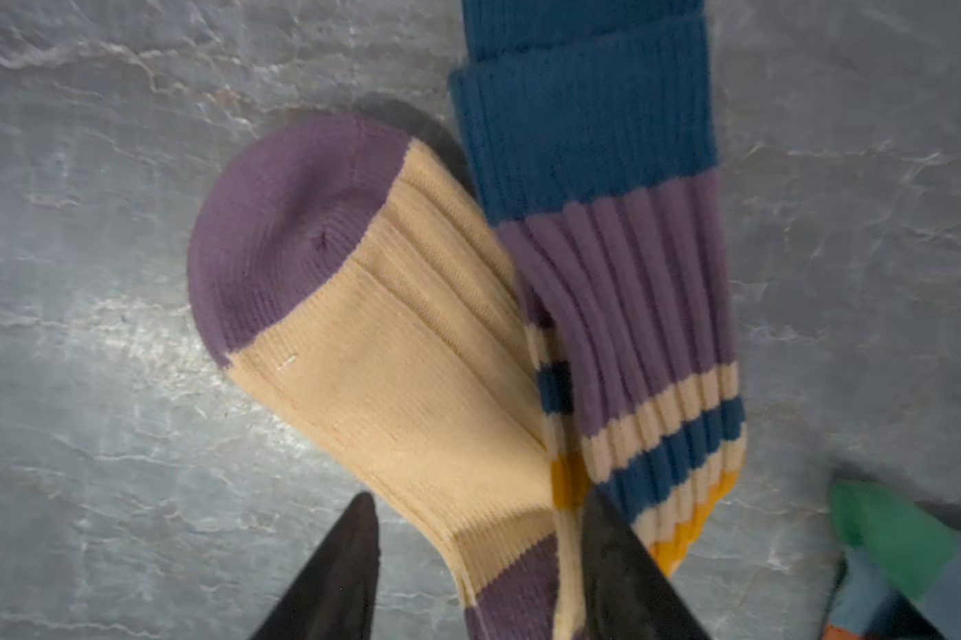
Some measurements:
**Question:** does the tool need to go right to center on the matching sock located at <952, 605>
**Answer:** yes

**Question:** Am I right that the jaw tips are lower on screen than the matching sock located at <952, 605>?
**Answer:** No.

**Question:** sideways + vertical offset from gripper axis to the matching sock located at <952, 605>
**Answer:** It's 0.150 meters to the right and 0.069 meters down.

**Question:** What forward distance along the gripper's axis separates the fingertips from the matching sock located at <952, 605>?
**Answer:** Estimated 0.024 meters.

